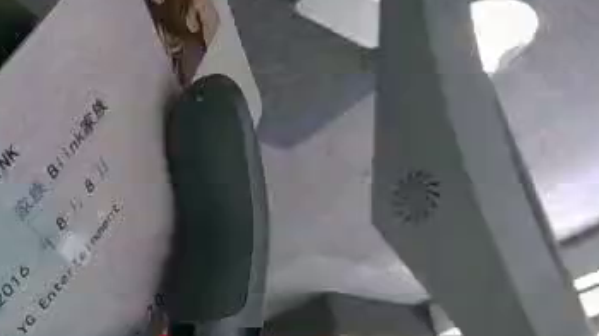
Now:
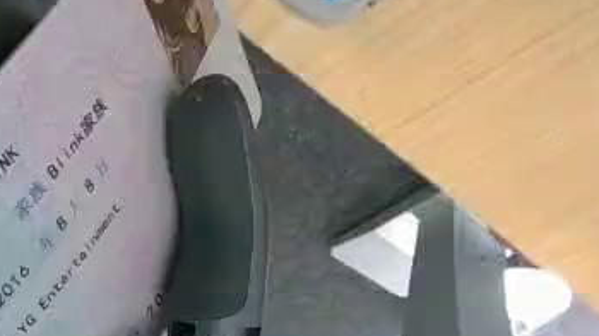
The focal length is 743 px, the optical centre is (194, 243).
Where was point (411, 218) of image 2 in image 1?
out of view
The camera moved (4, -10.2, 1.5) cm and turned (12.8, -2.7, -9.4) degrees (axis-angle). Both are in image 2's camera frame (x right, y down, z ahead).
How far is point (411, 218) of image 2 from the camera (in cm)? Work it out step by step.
Same point in image 1: out of view, so can't triangulate
Estimated depth: about 135.9 cm
